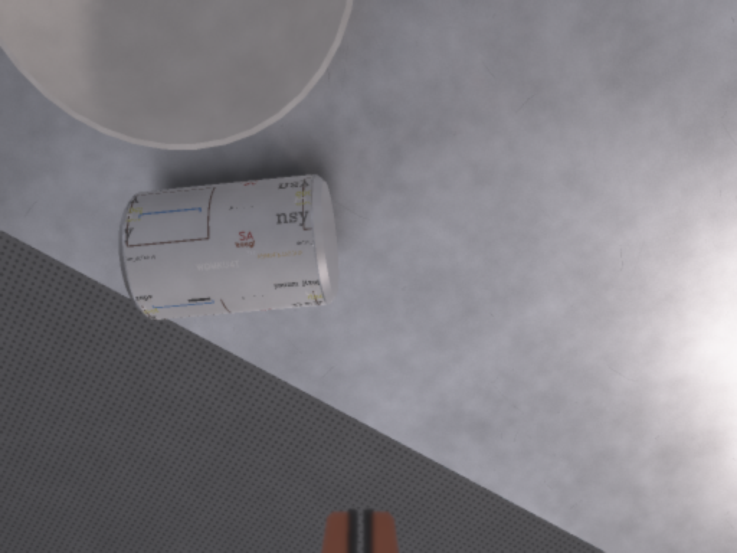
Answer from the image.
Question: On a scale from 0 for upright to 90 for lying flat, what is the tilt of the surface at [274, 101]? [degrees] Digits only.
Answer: 23

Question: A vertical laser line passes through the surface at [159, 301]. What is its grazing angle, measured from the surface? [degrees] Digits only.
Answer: 68

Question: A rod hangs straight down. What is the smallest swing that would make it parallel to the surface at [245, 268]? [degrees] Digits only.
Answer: 86

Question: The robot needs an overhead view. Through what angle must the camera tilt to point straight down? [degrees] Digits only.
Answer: 25

